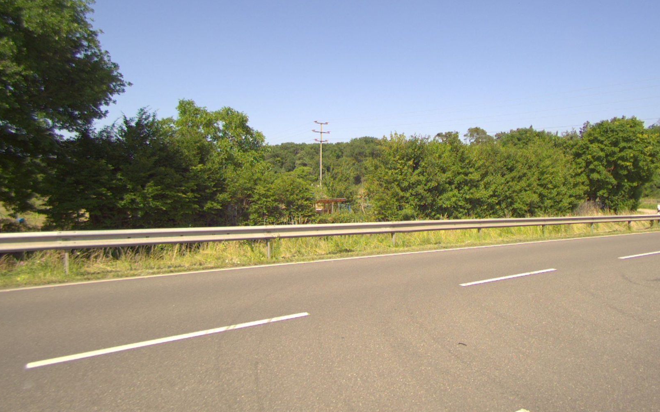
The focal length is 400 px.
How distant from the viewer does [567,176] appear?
33.5 metres

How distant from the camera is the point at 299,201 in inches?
844

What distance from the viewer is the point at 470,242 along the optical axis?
12587 mm

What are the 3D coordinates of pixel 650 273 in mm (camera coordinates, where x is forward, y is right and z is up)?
(7962, 6344, -1277)

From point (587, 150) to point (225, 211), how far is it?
35873 mm

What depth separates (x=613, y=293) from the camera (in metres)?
6.21

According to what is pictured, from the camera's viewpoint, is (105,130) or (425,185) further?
(425,185)

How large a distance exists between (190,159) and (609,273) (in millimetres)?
15666

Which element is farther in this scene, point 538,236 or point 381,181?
point 381,181

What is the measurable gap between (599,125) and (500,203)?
1930cm

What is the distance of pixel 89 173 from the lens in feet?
50.5

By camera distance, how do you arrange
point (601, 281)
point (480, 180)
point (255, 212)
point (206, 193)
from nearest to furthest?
point (601, 281)
point (206, 193)
point (255, 212)
point (480, 180)

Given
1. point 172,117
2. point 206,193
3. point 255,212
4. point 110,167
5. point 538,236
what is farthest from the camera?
point 172,117

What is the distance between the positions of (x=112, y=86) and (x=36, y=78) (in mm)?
3457

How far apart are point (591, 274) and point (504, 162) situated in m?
24.1

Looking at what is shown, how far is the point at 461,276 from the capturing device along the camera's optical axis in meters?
7.41

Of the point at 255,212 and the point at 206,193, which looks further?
the point at 255,212

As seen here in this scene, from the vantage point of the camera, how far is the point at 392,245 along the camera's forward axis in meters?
11.2

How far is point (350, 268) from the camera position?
7.85m

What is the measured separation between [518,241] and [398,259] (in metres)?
5.97

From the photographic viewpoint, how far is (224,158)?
79.6 ft

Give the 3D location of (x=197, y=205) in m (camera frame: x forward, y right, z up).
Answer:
(17.71, -5.78, 0.03)

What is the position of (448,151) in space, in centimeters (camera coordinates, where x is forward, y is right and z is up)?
(2804, 825, 368)
